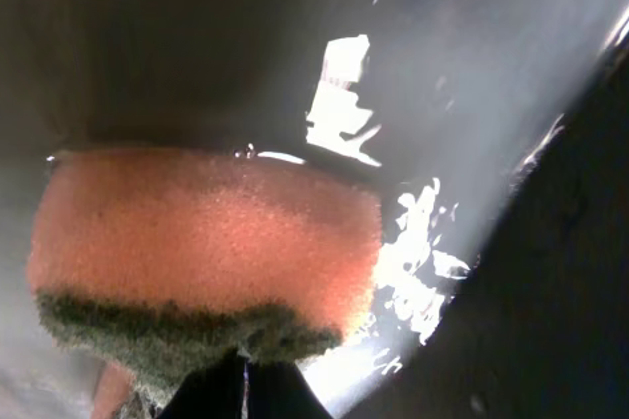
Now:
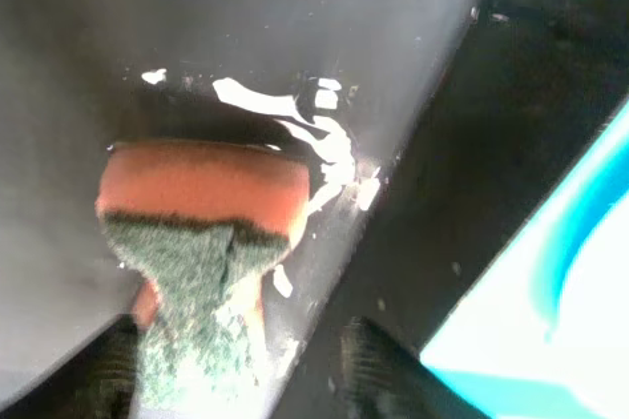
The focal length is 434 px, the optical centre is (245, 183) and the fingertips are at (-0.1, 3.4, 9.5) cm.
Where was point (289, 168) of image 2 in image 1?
[353, 198]
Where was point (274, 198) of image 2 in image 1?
[329, 264]
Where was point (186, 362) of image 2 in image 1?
out of view
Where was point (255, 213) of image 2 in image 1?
[301, 296]
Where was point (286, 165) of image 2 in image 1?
[349, 193]
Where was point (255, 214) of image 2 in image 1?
[301, 299]
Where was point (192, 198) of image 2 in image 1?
[197, 269]
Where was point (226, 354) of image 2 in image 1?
out of view
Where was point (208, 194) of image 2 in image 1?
[224, 260]
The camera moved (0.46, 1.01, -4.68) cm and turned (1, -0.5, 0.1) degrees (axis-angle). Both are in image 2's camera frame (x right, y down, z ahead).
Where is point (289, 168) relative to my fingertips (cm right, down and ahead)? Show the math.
Match in image 1: (353, 198)
Lens distortion: small
With the camera's turn undone = (353, 198) rotated by (-1, 0.5, -0.1) degrees = (357, 205)
Parallax in x = 357 - 289 = 68 px
Pixels from centre = 357 - 245 = 112 px
Depth = (focal length · move right - pixels from centre · move ahead) / parallax = (434 · 0.46 - 112 · (-4.68)) / 68 = (199.64 - (-524.16)) / 68 = 723.8 / 68 = 10.6 cm
Right of the camera = (x - centre x) · depth / focal length = (289 - 245) · 10.6 / 434 = 1.1 cm
Down from the camera = (y - centre y) · depth / focal length = (168 - 183) · 10.6 / 434 = -0.4 cm
Offset = (right, down, depth) - fingertips = (1.1, -0.4, 10.6) - (-0.1, 3.4, 9.5) = (1.2, -3.8, 1.1) cm
Would the fingertips close on that exact spot? no
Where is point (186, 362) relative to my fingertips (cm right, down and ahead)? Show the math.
Match in image 1: out of view, so can't triangulate
Depth by eye ≈ 12.0 cm
Right of the camera = (x - centre x) · depth / focal length = (186 - 245) · 12.0 / 434 = -1.6 cm
Down from the camera = (y - centre y) · depth / focal length = (362 - 183) · 12.0 / 434 = 4.9 cm
Offset = (right, down, depth) - fingertips = (-1.6, 4.9, 12.0) - (-0.1, 3.4, 9.5) = (-1.5, 1.5, 2.5) cm
Would the fingertips close on that exact spot? no
